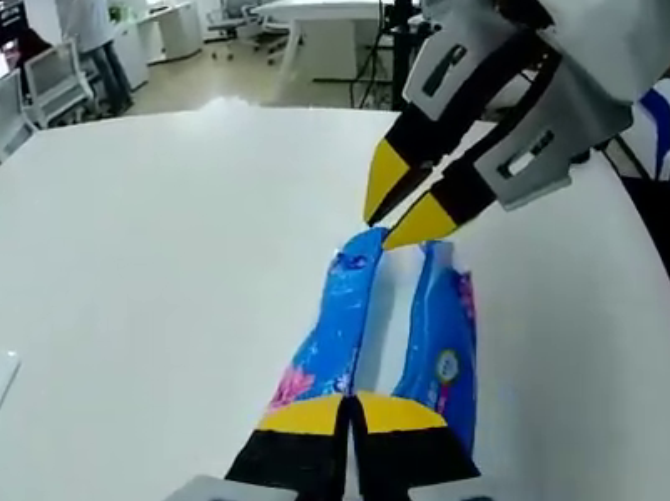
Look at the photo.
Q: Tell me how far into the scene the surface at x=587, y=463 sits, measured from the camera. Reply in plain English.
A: The surface at x=587, y=463 lies at roughly 14.2 centimetres from the camera.
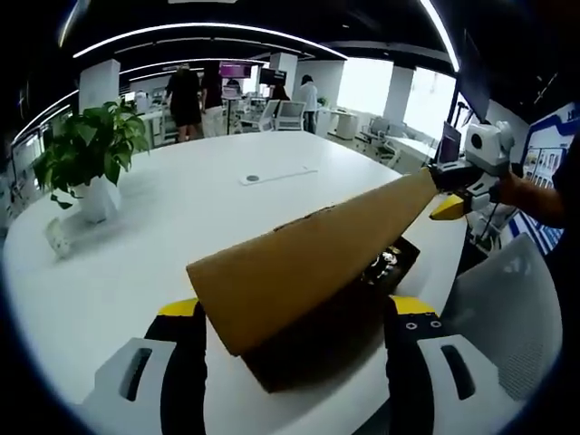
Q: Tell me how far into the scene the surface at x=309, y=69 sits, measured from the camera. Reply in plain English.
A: The surface at x=309, y=69 lies at roughly 538.2 centimetres from the camera.
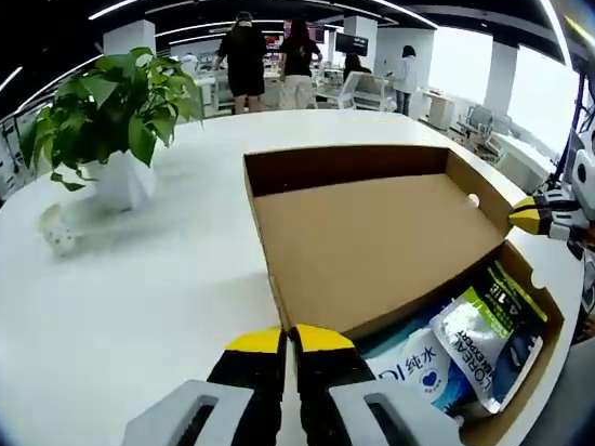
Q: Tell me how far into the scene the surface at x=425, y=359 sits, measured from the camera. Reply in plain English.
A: The surface at x=425, y=359 lies at roughly 15.7 centimetres from the camera.
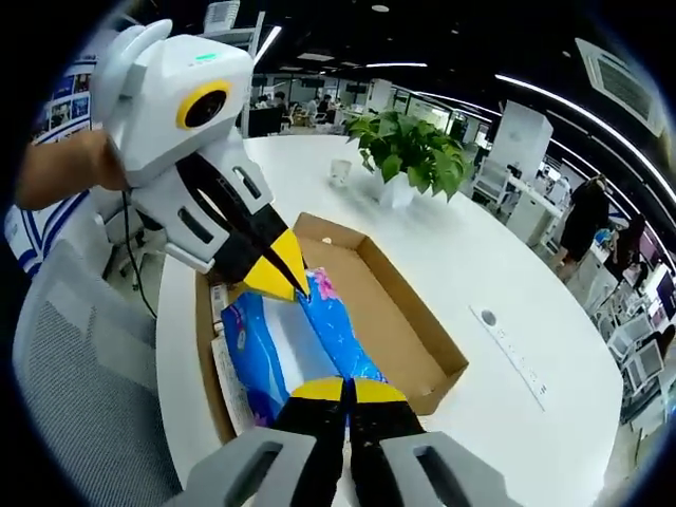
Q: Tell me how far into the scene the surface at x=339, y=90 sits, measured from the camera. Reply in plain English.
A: The surface at x=339, y=90 lies at roughly 473.4 centimetres from the camera.
